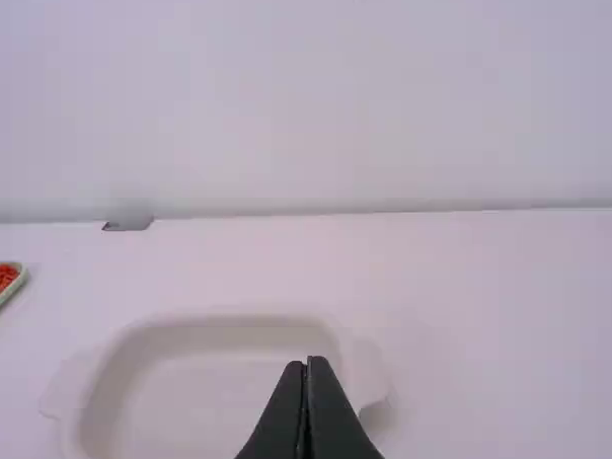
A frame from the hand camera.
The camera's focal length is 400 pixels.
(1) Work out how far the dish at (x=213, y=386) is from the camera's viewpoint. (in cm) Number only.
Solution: 32.1
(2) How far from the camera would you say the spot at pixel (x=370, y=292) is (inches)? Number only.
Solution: 16.7
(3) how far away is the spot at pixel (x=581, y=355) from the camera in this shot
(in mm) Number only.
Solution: 344
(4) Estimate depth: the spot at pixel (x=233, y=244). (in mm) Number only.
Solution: 512
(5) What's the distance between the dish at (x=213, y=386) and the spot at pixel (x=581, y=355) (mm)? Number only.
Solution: 318
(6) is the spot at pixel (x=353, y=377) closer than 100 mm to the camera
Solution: no
